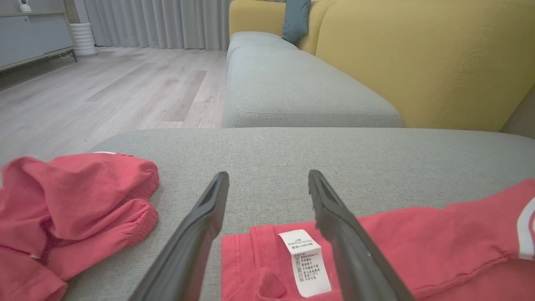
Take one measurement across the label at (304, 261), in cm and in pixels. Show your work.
Real span ~ 2.5 cm
Endpoints: (292, 266), (322, 256)
Apparent span = sqrt((322 - 292)**2 + (266 - 256)**2) = 32 px
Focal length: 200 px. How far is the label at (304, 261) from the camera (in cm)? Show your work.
Distance = focal length * real span / apparent span = 200 * 2.5 / 32 = 15.6 cm
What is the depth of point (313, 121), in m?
0.579
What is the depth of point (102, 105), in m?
1.298
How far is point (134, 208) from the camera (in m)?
0.192
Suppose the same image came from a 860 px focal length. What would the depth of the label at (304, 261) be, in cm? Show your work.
Distance = focal length * real span / apparent span = 860 * 2.5 / 32 = 67.2 cm
